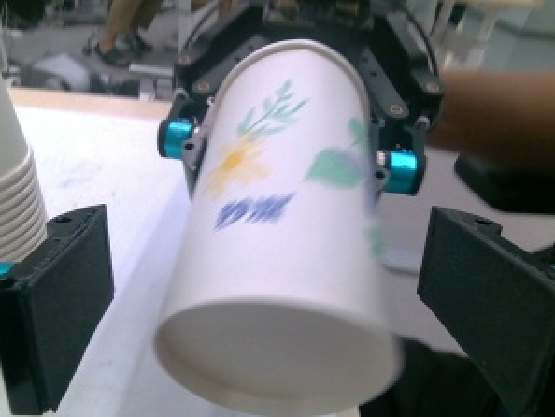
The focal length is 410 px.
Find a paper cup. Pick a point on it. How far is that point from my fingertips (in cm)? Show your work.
Where the fingertips would meet: pixel (264, 251), depth ≈ 11.4 cm
Paper cup: pixel (277, 345), depth ≈ 9.0 cm
Forward = object depth - fingertip depth = 9.0 - 11.4 = -2.4 cm
Right of the fingertips ≈ 0.1 cm
Down from the fingertips ≈ 1.9 cm
Straight-line distance = √(forward² + right² + down²) = √((-2.4)² + 0.1² + 1.9²) = 3.1 cm
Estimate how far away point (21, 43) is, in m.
2.89
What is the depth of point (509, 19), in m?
3.73
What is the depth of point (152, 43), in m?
3.19
